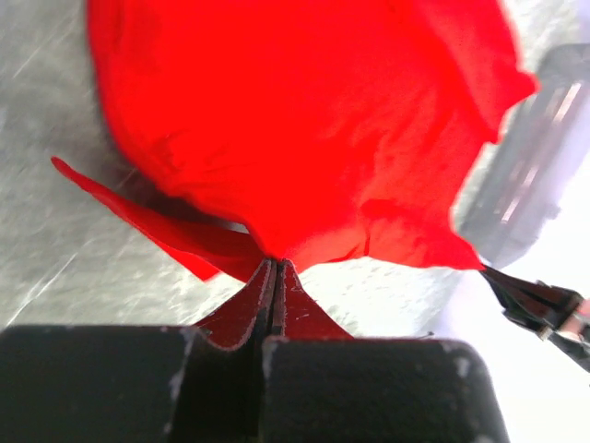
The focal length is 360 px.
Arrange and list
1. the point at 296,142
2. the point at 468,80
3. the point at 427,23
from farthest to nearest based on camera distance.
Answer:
the point at 468,80 → the point at 427,23 → the point at 296,142

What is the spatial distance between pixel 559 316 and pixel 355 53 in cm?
43.9

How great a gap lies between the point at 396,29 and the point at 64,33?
259mm

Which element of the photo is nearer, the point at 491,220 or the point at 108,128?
the point at 108,128

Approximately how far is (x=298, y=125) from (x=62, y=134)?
0.17 metres

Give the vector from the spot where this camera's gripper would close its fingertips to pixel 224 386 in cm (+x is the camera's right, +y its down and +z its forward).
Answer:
(-0.4, 0.6, -9.8)

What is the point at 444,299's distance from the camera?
2.976 ft

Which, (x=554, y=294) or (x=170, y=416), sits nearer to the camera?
(x=170, y=416)

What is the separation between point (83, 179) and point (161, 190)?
4.9 centimetres

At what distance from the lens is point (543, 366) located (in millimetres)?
819

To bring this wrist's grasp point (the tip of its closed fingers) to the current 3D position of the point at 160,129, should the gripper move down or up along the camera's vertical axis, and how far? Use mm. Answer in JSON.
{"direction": "up", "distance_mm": 75}

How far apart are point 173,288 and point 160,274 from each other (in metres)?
0.02

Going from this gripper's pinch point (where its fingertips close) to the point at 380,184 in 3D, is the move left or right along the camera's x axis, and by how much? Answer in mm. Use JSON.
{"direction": "right", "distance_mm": 105}

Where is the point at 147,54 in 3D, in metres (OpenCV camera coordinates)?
(-0.080, -0.092, 0.195)

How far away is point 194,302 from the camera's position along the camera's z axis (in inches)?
12.42

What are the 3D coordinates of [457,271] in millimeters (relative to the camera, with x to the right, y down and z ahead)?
(398, 116, 872)

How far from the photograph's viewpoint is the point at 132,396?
0.099ft

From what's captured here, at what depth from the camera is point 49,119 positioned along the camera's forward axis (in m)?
0.18

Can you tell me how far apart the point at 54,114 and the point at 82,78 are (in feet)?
0.08

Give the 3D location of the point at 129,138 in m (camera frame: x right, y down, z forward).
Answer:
(-0.095, -0.049, 0.208)

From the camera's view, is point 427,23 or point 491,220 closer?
point 427,23

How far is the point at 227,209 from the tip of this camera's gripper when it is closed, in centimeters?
10.5

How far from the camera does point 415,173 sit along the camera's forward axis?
463 millimetres

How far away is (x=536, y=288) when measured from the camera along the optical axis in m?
0.51

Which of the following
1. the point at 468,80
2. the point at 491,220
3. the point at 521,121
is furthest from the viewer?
the point at 491,220

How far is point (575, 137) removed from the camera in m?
0.79

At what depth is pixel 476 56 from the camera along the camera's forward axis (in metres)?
0.42
